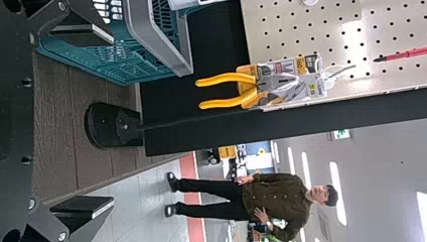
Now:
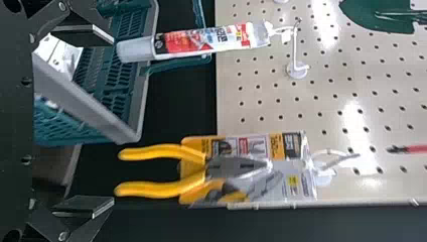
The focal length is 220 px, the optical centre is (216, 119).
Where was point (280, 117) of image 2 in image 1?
[297, 41]
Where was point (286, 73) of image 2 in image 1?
[301, 1]
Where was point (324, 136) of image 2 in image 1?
[331, 53]
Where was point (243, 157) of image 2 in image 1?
[279, 75]
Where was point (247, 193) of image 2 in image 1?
[283, 97]
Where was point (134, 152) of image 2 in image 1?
[205, 81]
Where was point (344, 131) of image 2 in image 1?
[346, 47]
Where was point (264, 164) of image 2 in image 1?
[294, 78]
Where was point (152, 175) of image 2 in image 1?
[202, 97]
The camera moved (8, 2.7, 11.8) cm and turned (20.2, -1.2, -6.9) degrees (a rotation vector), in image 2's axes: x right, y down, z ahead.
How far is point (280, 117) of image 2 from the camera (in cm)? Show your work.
Same point in image 1: (297, 41)
Lens distortion: small
Corrected for the turn = (297, 41) rotated by (-20.2, 1.2, 6.9) degrees = (302, 131)
Shift in x = 302 − 280 = 22 px
Pixels from centre = 302 − 216 = 86 px
Depth = (focal length × move right − pixels from centre × move ahead) ÷ shift = (220 × 8 − 86 × 11.8) ÷ 22 = (1760 − 1014.8) ÷ 22 = 745.2 ÷ 22 = 33.9 cm
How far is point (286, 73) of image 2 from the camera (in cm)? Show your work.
Same point in image 1: (301, 1)
Lens distortion: small
Corrected for the turn = (301, 1) rotated by (-20.2, 1.2, 6.9) degrees = (305, 97)
Shift in y = 97 − 73 = 24 px
Pixels from centre = 97 − 119 = -22 px
Depth = (focal length × move down − pixels from centre × move ahead) ÷ shift = (220 × 2.7 − (-22) × 11.8) ÷ 24 = (594 − (-259.6)) ÷ 24 = 853.6 ÷ 24 = 35.6 cm
